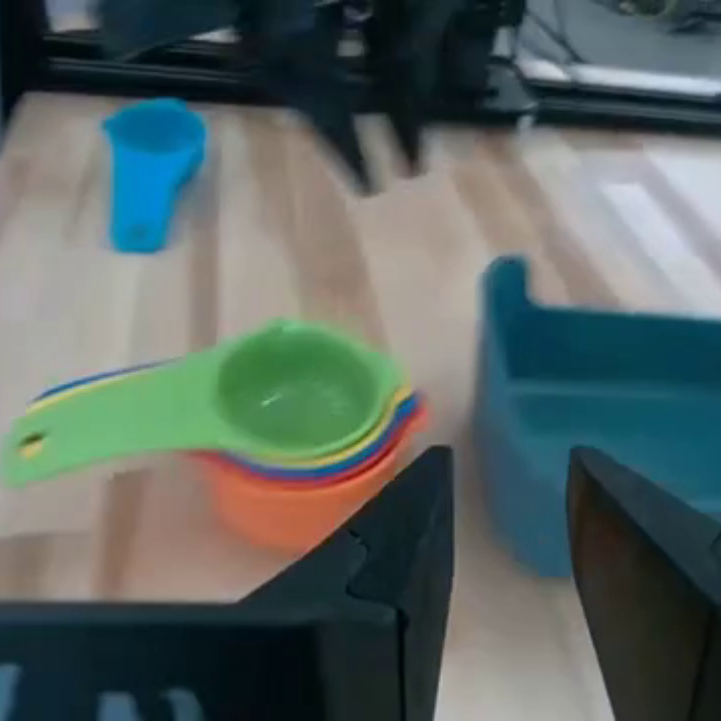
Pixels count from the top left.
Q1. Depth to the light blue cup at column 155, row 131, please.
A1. around 43.6 centimeters

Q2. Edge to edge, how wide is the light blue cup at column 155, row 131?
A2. around 4.8 centimeters

